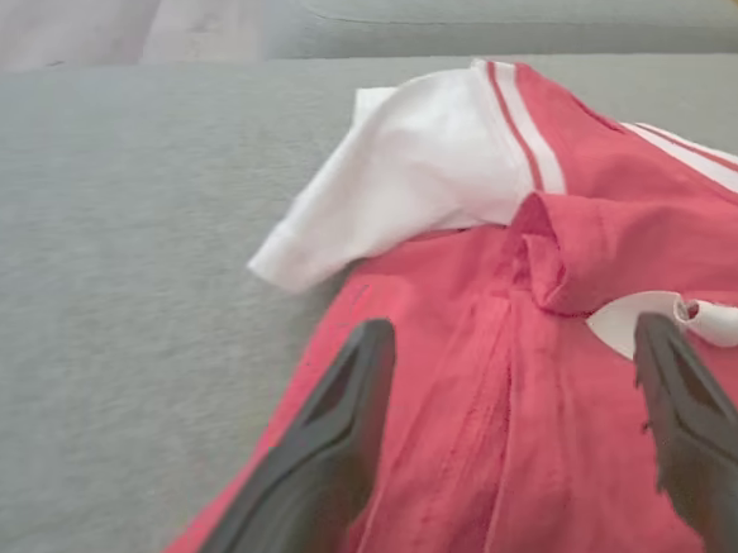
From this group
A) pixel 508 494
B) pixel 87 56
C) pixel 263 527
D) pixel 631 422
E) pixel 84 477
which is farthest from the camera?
pixel 87 56

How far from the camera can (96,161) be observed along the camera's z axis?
0.303 m

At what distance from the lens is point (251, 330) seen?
0.217m

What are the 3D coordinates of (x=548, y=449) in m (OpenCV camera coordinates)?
(0.042, 0.041, 0.141)

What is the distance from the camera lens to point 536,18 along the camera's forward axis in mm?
616

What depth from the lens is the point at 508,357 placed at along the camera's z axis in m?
0.165

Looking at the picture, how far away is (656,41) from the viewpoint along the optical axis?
24.83 inches

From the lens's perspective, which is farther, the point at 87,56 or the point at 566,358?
the point at 87,56

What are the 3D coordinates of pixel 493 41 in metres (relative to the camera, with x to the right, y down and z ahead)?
(0.124, -0.239, 0.616)

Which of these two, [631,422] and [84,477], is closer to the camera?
[631,422]

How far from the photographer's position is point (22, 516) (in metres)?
0.176

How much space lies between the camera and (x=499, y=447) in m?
0.143

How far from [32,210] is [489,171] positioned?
182 mm

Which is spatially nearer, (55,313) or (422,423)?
(422,423)

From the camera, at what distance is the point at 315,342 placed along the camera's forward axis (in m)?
0.186

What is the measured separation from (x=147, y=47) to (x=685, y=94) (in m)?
1.302

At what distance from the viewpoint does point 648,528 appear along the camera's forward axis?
0.481 feet

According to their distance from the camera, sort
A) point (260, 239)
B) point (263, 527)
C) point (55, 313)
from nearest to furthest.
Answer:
point (263, 527) → point (55, 313) → point (260, 239)

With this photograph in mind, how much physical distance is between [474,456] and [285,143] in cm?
20.7

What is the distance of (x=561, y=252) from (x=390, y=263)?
0.060 m

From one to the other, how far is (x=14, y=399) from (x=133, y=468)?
0.047m

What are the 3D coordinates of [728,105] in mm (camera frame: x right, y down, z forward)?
(218, -106, 343)
